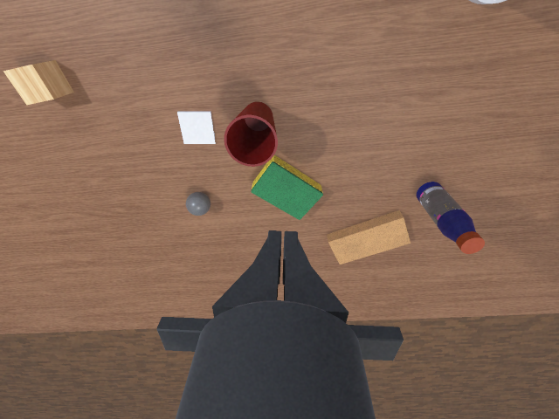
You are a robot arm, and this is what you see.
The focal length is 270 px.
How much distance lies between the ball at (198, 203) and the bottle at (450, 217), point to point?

39.3 cm

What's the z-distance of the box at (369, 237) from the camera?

51.6 cm

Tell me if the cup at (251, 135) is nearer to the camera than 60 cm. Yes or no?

yes

